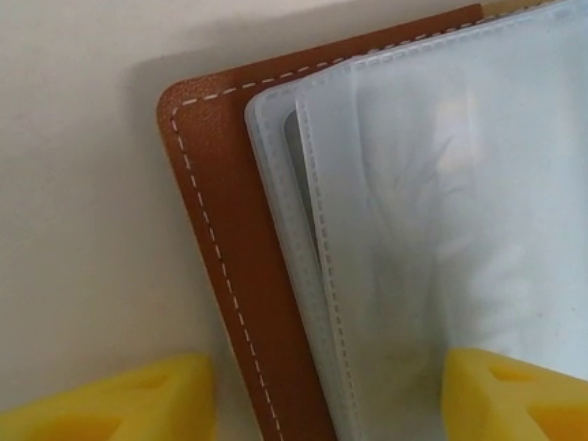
Question: The brown wallet seen at (201, 111): left or right of the hand?
Answer: left

Question: Up or down from the gripper's aim in the wrist cam: how far to the brown wallet seen at (201, 111) (inches)? Digits only. Use signs: + is down.
Answer: -1.8

Question: How far ahead, along the approach direction, is the brown wallet seen at (201, 111) from the gripper fingers (inches)? Digits only.
Answer: 0.3

